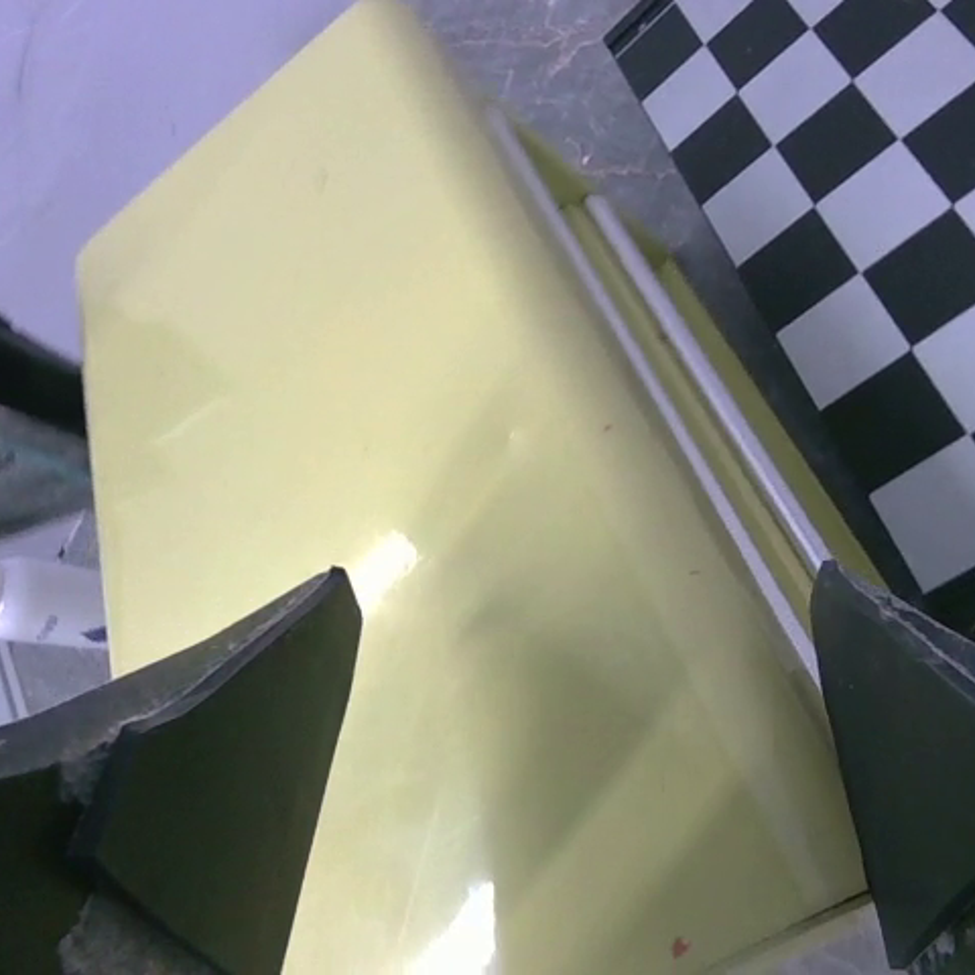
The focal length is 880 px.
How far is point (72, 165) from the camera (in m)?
0.646
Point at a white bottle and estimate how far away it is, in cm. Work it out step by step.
Location: (29, 600)
Edges: (10, 639), (17, 560)
Size in pixels = √((17 - 10)² + (639 - 560)²) = 79 px
True size ≈ 4.0 cm
Depth = focal length · true size / size in pixels = 880 · 4.0 / 79 = 44.6 cm
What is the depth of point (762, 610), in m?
0.163
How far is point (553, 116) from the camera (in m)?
0.475
